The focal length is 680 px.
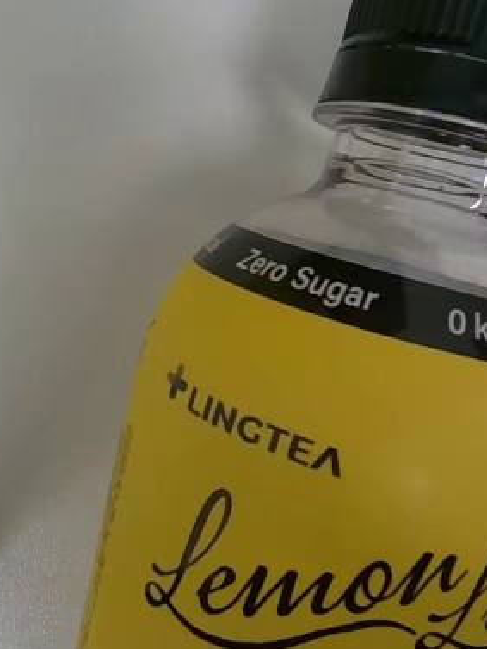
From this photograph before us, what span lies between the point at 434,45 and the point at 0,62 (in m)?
0.076

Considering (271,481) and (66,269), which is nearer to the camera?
(271,481)

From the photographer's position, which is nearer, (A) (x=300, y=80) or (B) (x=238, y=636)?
(B) (x=238, y=636)

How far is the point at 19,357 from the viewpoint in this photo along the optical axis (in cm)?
12.5

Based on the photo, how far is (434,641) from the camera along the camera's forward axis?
0.236 feet

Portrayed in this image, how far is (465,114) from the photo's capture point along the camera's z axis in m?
0.078

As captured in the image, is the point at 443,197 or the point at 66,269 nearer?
the point at 443,197

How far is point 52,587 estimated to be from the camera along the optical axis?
133 mm

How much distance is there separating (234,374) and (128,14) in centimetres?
7.5

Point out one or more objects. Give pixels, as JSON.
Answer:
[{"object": "small clear plastic PET bottle", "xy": [343, 529]}]

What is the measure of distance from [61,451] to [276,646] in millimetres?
69

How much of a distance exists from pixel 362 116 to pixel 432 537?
0.050 m

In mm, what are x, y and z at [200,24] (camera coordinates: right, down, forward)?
(-7, -51, 118)

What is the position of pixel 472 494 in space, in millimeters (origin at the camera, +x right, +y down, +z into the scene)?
(23, 17, 69)

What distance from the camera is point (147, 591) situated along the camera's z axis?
80mm

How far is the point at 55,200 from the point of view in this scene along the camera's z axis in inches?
4.79

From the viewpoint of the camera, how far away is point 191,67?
0.119 m

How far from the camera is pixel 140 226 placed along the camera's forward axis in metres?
0.123
